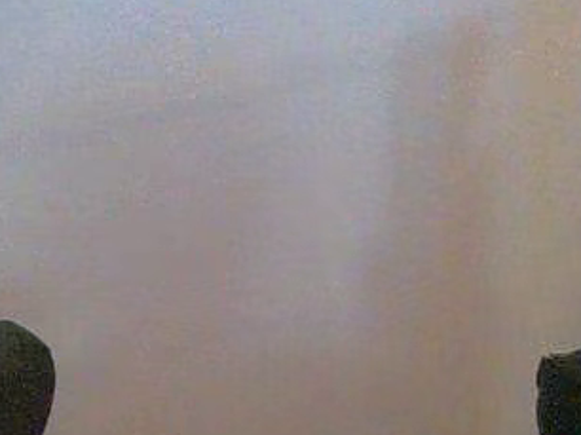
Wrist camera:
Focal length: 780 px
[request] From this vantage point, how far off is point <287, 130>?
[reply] The depth is 19.1 in.
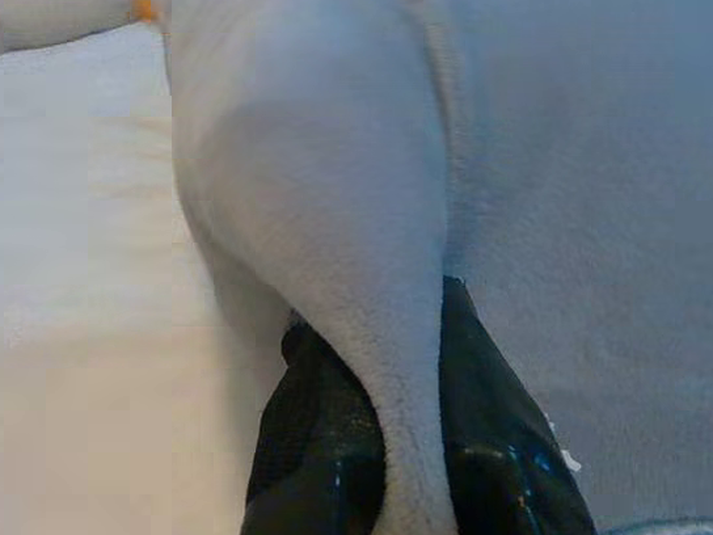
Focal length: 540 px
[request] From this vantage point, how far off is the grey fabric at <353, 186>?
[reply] The depth is 2.7 in.
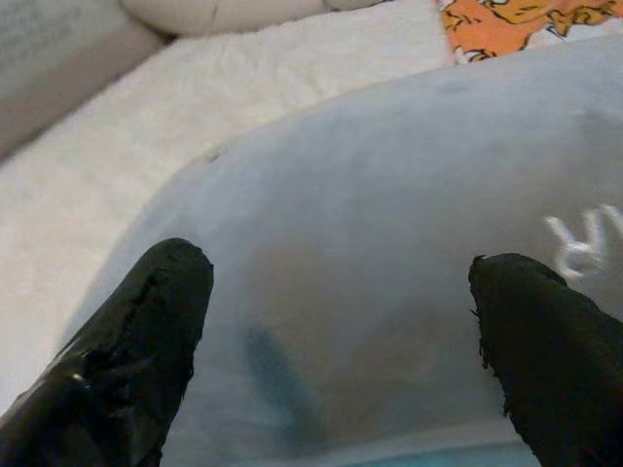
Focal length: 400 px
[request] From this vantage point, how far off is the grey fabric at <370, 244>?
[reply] The depth is 5.3 in.
